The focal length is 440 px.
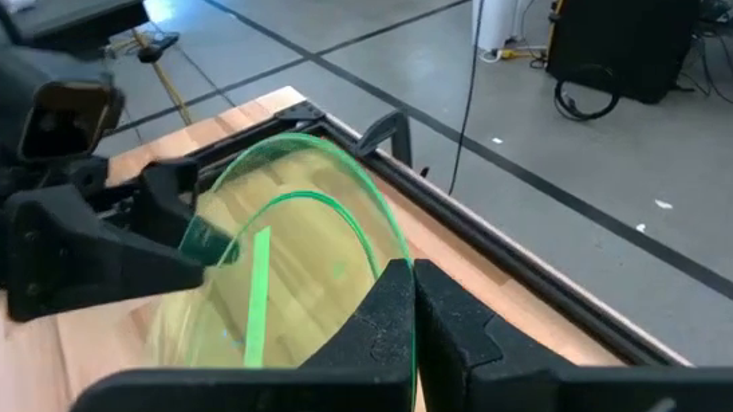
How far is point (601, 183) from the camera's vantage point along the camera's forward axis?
6.022ft

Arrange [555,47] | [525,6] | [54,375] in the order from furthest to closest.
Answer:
[525,6], [555,47], [54,375]

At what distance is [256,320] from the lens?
0.586ft

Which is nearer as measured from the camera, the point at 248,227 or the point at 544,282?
the point at 248,227

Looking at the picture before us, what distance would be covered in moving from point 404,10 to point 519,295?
356.3 cm

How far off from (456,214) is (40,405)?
43.4cm

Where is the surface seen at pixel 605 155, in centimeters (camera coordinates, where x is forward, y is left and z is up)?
(198.0, -109.8, 23.4)

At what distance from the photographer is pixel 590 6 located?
7.035 ft

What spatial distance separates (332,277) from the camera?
166mm

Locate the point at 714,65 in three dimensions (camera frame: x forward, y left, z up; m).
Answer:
(2.489, -2.038, 0.822)

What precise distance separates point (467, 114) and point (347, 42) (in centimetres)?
129.0

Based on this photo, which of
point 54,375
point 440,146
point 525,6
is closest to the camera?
point 54,375

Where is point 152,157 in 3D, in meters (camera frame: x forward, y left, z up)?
(0.645, 0.316, 0.071)

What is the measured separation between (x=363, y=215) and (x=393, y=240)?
1.5cm

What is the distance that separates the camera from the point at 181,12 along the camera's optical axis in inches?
155.06

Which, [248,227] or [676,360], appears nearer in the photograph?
[248,227]

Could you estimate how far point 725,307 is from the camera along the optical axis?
53.48 inches

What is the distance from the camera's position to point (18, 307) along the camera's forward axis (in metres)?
0.184

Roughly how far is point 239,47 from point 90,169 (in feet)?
10.850

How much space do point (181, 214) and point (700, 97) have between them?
281.1cm

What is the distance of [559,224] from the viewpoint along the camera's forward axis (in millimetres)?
1678

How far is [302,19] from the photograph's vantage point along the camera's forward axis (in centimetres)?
357.1

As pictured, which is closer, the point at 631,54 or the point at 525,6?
the point at 631,54
